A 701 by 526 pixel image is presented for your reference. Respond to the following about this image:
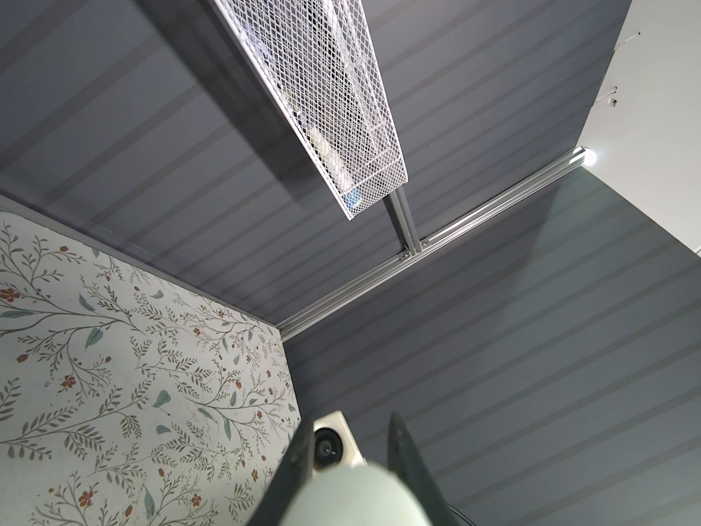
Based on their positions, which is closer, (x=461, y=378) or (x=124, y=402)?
(x=124, y=402)

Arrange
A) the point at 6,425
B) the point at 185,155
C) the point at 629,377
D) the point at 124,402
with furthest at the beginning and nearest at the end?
the point at 629,377 → the point at 185,155 → the point at 124,402 → the point at 6,425

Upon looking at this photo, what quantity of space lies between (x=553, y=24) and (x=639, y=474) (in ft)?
2.395

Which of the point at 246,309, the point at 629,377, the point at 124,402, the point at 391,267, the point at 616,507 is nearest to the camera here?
the point at 124,402

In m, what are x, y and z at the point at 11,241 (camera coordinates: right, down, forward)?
(-0.397, -0.024, 0.346)

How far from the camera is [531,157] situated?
722mm

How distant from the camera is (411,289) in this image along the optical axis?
809 millimetres

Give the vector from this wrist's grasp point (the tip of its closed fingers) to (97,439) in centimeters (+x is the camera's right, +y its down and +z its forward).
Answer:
(-28.1, 13.3, 23.4)

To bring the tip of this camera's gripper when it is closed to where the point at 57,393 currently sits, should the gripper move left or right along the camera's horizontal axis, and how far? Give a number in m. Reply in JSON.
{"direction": "left", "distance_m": 0.312}

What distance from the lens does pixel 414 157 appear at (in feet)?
1.927

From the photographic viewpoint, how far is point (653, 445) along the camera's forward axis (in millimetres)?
519

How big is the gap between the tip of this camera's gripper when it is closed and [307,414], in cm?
76.5

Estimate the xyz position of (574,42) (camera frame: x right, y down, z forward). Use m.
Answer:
(0.397, -0.365, 0.522)

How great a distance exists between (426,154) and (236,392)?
1.879 ft

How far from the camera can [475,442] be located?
0.618 metres

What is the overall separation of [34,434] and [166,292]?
267 millimetres

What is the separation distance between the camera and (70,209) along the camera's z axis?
0.427m

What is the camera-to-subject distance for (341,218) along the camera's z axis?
0.645 meters

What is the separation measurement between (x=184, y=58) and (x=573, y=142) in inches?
33.66

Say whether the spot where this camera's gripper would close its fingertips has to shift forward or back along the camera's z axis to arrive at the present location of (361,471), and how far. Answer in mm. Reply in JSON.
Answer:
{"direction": "back", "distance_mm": 45}

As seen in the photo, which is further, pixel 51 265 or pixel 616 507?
pixel 616 507

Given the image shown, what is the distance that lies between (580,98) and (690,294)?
0.432 meters

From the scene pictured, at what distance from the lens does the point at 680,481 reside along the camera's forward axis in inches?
19.33

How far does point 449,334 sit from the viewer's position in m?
0.724

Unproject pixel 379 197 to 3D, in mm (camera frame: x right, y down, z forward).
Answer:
(44, -92, 448)

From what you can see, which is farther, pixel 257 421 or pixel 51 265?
pixel 257 421

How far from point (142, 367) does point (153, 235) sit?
0.209 m
